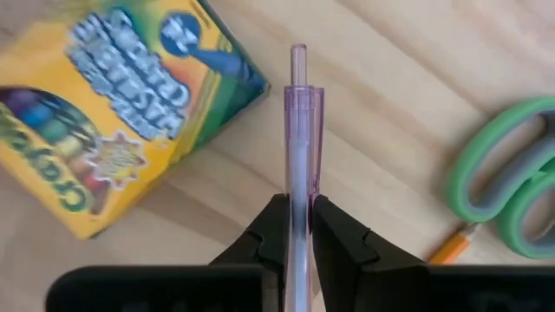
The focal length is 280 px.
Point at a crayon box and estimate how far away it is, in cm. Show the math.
Location: (114, 103)
Endpoints: (47, 19), (171, 164)
Span in pixels = sqrt((171 - 47)**2 + (164 - 19)**2) = 191 px
Actual span ~ 7.0 cm
Depth = focal length * actual span / span in pixels = 280 * 7.0 / 191 = 10.3 cm
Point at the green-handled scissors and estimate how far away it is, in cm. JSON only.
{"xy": [508, 177], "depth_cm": 13.7}
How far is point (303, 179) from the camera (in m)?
0.10
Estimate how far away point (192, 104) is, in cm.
11.1
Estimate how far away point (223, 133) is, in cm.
13.5
